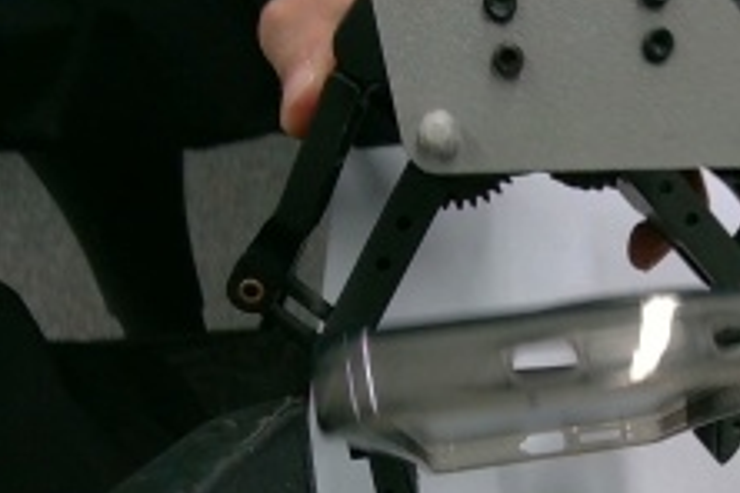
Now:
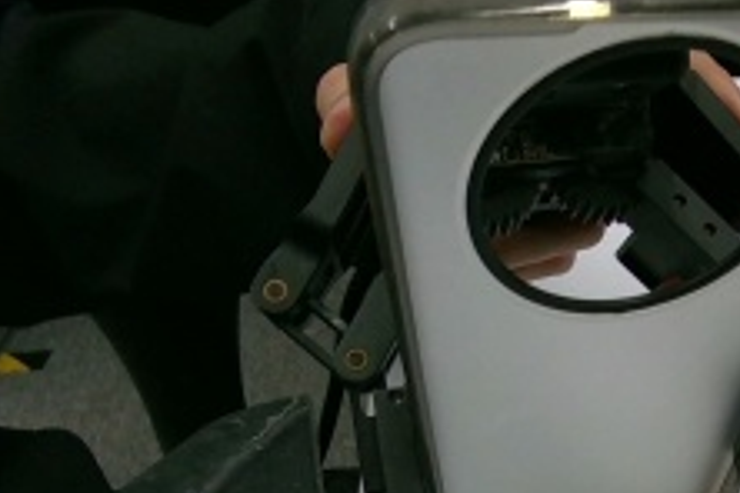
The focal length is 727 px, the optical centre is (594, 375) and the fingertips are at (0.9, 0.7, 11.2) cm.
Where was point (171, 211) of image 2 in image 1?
[100, 45]
